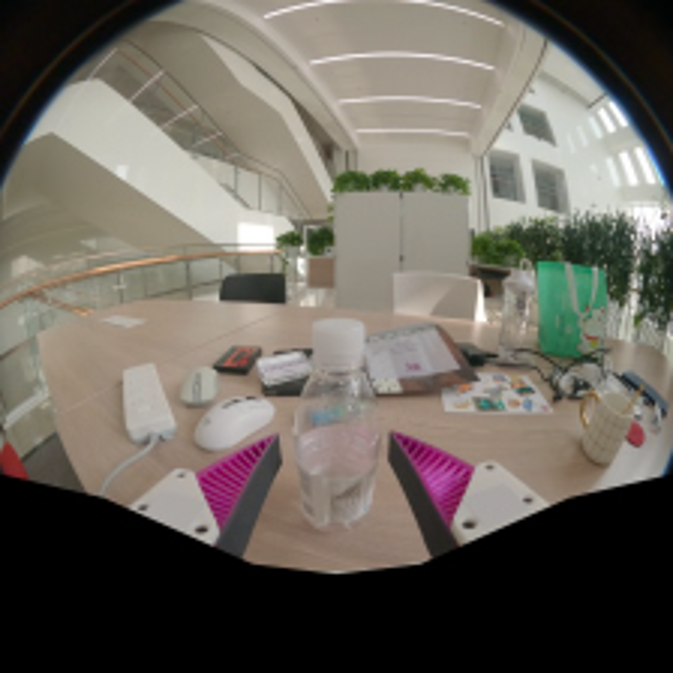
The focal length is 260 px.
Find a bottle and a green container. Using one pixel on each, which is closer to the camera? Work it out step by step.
Bottle: at (338, 440), depth ≈ 13.8 cm
Green container: at (554, 298), depth ≈ 49.9 cm
Compare the depths: 13.8 < 49.9
Answer: bottle
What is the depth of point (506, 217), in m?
6.056
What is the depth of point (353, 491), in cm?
15.0
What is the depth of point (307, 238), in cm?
323.8
